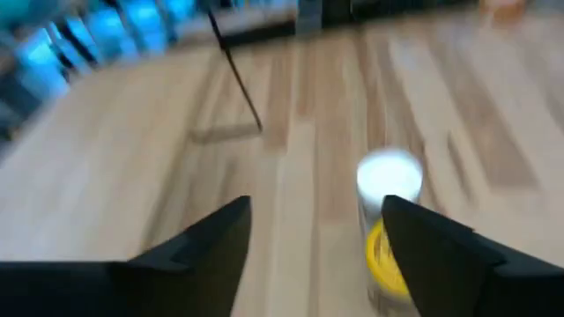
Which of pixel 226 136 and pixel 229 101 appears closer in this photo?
pixel 226 136

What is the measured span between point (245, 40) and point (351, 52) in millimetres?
235

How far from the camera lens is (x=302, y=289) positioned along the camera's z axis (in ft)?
0.908

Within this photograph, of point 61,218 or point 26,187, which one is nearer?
point 61,218

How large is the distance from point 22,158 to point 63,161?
0.054 m

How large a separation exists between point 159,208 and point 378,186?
15.2cm

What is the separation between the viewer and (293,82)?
19.70 inches

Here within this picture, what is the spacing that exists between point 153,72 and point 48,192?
15.7cm

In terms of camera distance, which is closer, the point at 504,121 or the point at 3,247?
the point at 3,247

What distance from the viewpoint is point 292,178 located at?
36.8 centimetres

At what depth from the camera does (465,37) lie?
0.470 m

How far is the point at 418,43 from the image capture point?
0.488 metres

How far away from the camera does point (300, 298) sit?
0.894ft

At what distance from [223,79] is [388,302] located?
0.474 m

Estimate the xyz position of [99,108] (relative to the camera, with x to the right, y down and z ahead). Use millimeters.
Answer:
(-191, -54, 291)

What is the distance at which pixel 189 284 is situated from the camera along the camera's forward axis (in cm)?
5.5

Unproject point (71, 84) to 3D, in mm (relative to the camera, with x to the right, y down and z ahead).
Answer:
(-259, -93, 342)

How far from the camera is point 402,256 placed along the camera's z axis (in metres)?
0.089

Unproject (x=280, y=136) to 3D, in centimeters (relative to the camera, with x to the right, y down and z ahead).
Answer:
(-0.6, -3.7, 42.4)

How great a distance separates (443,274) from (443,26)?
564 millimetres

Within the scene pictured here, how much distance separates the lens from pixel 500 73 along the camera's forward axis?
1.311 ft

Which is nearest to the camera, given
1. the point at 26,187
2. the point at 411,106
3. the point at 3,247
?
the point at 3,247

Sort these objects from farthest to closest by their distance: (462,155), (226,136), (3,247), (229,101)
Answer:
(229,101)
(226,136)
(462,155)
(3,247)
